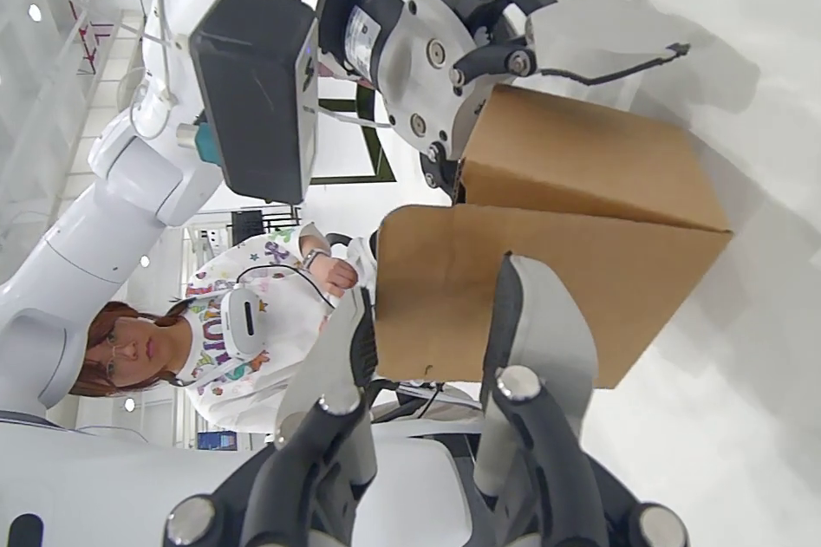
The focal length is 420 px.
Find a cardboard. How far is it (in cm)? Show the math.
Location: (597, 193)
Edge pixels: (380, 231), (726, 243)
Size in pixels = sqrt((726 - 380)^2 + (243 - 231)^2) = 346 px
Real size ≈ 11.1 cm
Depth = focal length * real size / size in pixels = 420 * 11.1 / 346 = 13.5 cm
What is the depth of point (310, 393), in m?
0.091
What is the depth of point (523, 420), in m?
0.079
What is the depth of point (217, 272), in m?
0.947
